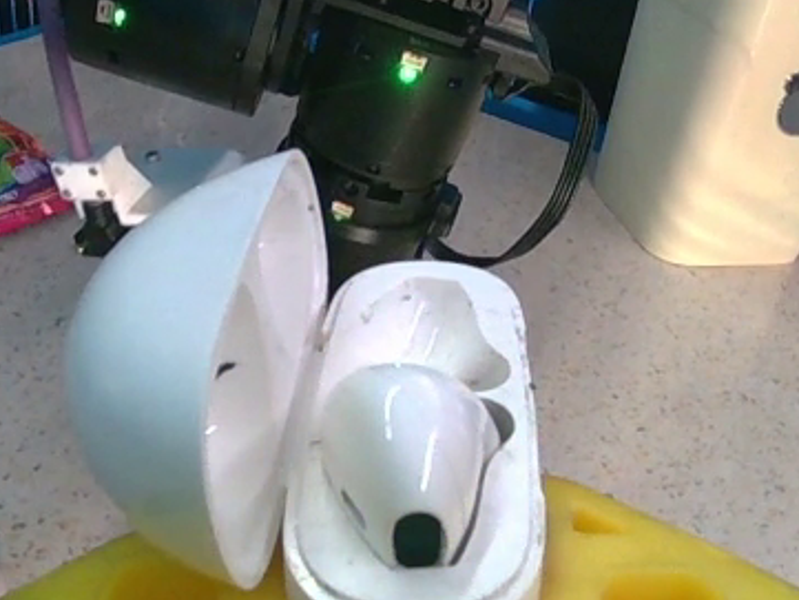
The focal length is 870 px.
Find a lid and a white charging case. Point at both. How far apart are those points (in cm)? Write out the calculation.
Lid: at (173, 353), depth ~ 5.9 cm
White charging case: at (417, 574), depth ~ 6.1 cm
Offset in the image plane ~ 2.3 cm
Depth offset = 6.1 - 5.9 = 0.2 cm
Total distance = sqrt(offset in the image plane**2 + depth offset**2) = sqrt(2.3**2 + 0.2**2) = 2.3 cm
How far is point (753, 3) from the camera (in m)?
0.460
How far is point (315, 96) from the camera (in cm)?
26.9
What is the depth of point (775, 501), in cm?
38.5
